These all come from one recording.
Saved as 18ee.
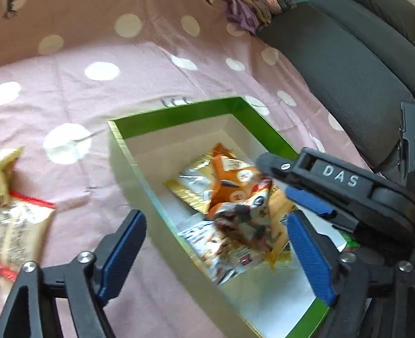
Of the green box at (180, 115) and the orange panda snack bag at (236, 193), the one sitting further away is the green box.
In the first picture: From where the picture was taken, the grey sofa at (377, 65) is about 55.1 cm away.
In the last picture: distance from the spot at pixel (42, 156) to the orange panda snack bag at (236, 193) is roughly 23.9 cm
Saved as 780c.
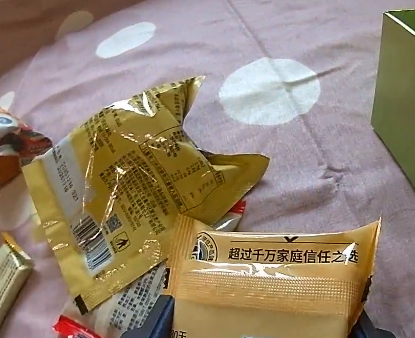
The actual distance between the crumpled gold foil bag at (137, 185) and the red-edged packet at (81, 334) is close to 7.7 cm.
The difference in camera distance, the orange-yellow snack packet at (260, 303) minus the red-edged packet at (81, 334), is -3.9 cm.
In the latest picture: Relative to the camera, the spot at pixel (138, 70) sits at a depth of 26.3 cm.
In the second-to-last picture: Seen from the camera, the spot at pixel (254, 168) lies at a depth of 19.7 cm.
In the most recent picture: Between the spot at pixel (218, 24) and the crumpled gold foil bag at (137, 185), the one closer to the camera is the crumpled gold foil bag at (137, 185).
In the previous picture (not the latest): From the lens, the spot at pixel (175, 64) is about 44.2 cm away.
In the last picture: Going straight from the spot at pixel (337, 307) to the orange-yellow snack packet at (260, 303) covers 2.4 cm.
